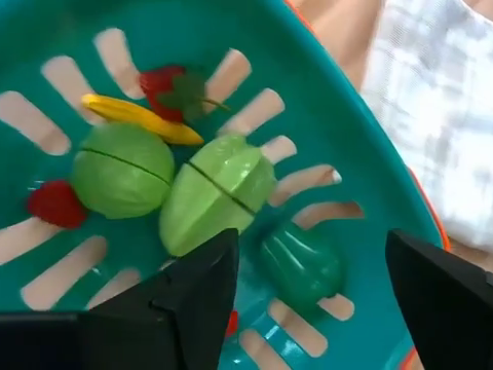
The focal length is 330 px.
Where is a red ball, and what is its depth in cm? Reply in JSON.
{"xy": [55, 204], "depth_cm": 17.2}
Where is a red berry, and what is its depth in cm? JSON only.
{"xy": [168, 87], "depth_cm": 18.5}
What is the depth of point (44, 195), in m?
0.171
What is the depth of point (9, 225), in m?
0.171
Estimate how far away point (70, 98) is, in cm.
17.3
